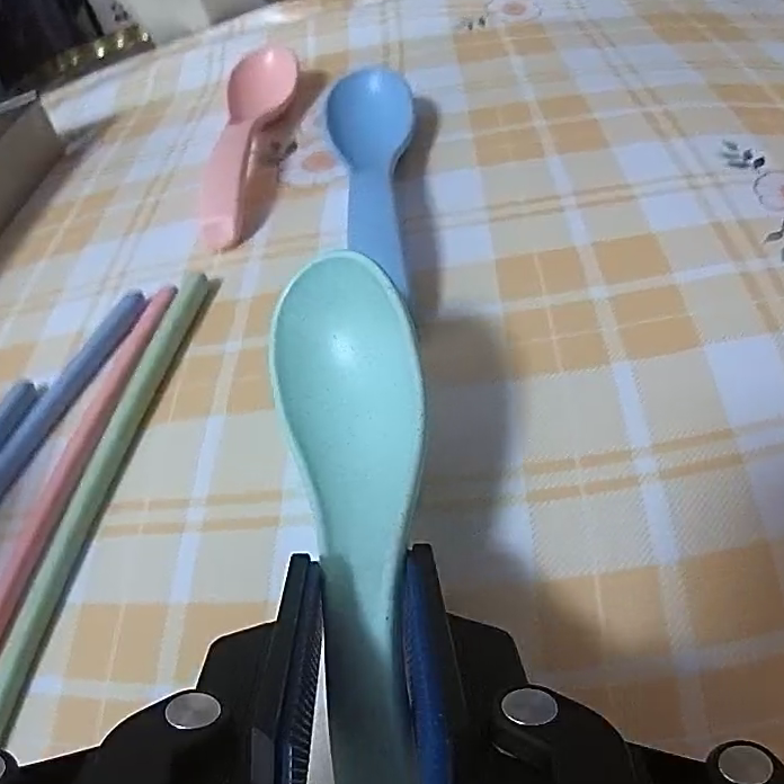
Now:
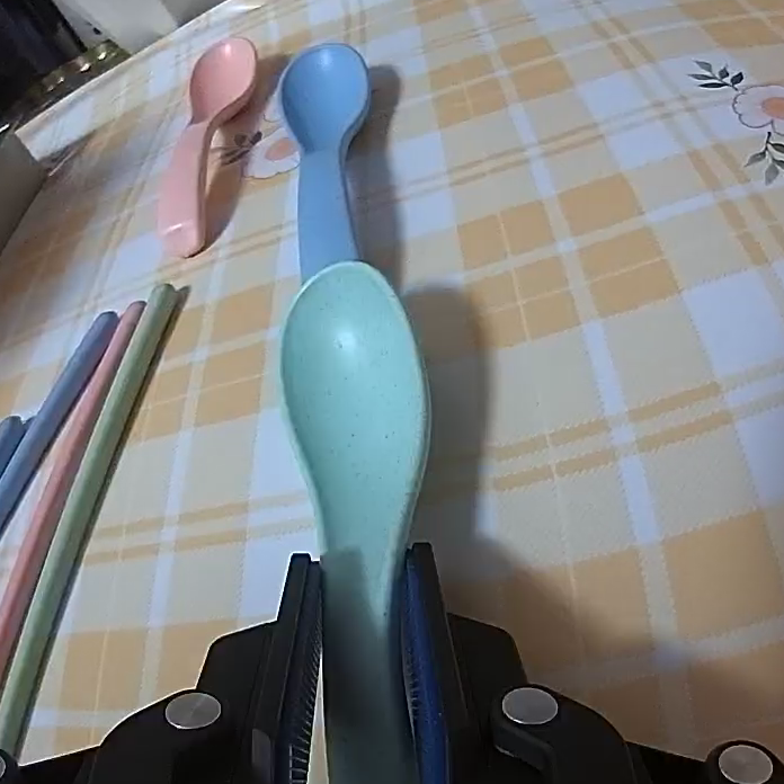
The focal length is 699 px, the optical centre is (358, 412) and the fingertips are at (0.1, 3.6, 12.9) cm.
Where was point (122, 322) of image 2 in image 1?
[151, 304]
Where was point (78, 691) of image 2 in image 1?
[88, 661]
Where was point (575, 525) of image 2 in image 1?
[597, 541]
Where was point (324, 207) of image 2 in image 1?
[375, 225]
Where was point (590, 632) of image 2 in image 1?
[599, 639]
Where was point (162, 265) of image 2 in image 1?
[194, 255]
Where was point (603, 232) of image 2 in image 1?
[633, 284]
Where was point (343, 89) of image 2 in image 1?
[390, 114]
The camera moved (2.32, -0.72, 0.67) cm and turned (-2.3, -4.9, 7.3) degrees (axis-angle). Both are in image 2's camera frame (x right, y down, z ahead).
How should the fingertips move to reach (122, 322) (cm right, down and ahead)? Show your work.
Match in image 1: (151, 304)
Lens distortion: small
Corrected for the turn = (151, 304) rotated by (2.3, 4.9, -7.3) degrees = (200, 301)
Shift in x = 200 - 122 = 78 px
Pixels from centre = 200 - 358 = -158 px
Depth = (focal length * move right - pixels from centre * move ahead) / shift = (699 * 2.32 - (-158) * 0.67) / 78 = (1621.68 - (-105.86)) / 78 = 1727.54 / 78 = 22.1 cm
Right of the camera: about -7.8 cm
Down from the camera: about -3.0 cm
From the fingertips = (right, down, depth) - fingertips = (-7.8, -3.0, 22.1) - (0.1, 3.6, 12.9) = (-7.9, -6.6, 9.2) cm
Between the fingers? no
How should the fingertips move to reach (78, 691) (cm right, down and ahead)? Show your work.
Match in image 1: (88, 661)
Lens distortion: too large to triangulate
Depth by eye: about 14.4 cm
Right of the camera: about -6.5 cm
Down from the camera: about 6.5 cm
From the fingertips = (right, down, depth) - fingertips = (-6.5, 6.5, 14.4) - (0.1, 3.6, 12.9) = (-6.6, 2.9, 1.5) cm
Between the fingers? no
